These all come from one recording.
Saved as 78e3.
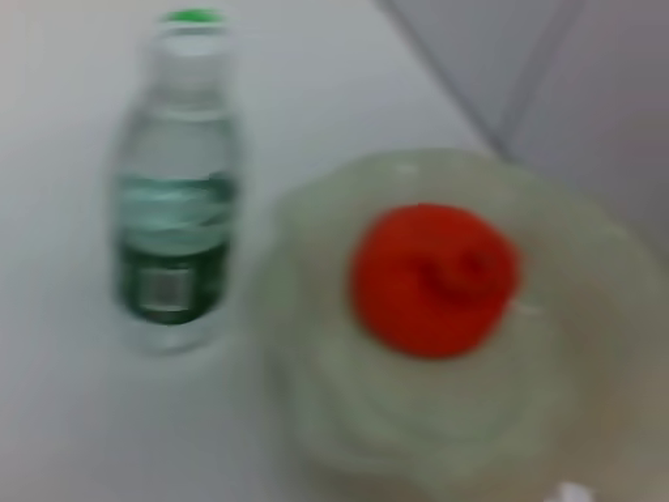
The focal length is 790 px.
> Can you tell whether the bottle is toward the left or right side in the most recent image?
Left
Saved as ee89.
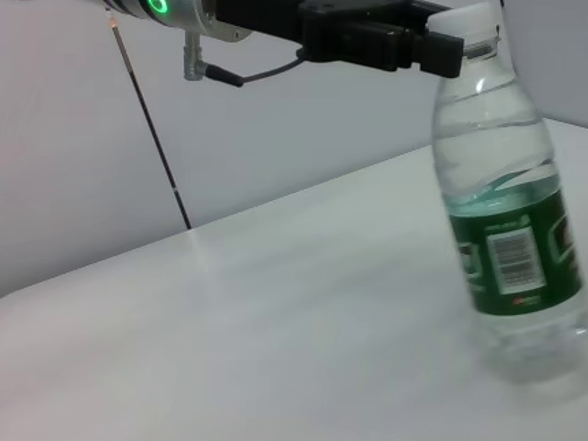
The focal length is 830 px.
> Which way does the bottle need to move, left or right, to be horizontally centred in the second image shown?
Left
